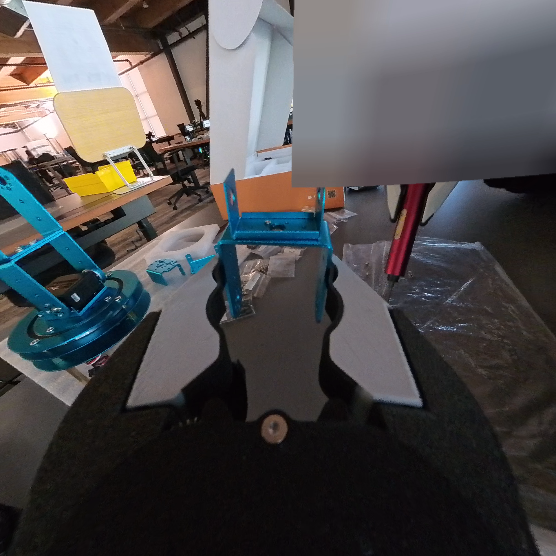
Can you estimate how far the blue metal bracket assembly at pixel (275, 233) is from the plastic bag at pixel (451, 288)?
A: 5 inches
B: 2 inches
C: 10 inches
C
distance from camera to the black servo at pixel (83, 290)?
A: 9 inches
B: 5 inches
A
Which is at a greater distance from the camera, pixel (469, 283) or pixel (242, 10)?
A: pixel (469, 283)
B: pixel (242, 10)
B
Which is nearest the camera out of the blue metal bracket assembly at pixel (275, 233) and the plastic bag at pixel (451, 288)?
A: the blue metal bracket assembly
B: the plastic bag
A
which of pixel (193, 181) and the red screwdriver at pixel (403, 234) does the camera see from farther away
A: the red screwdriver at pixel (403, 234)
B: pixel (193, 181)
B
